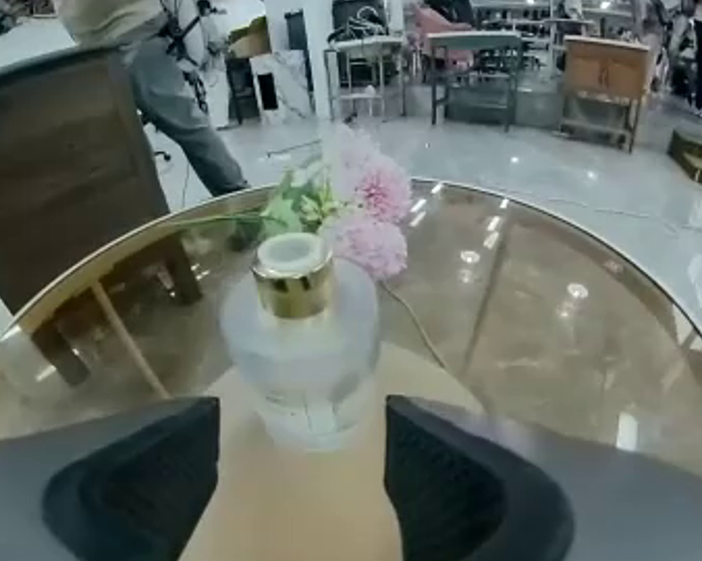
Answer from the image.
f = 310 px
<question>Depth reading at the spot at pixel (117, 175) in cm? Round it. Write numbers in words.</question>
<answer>Fifty-six centimetres.</answer>
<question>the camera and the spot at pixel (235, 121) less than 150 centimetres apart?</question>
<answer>Nope.</answer>
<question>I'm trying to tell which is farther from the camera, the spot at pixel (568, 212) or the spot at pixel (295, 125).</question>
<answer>The spot at pixel (295, 125).</answer>
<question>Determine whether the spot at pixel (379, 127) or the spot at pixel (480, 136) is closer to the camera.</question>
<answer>The spot at pixel (480, 136).</answer>
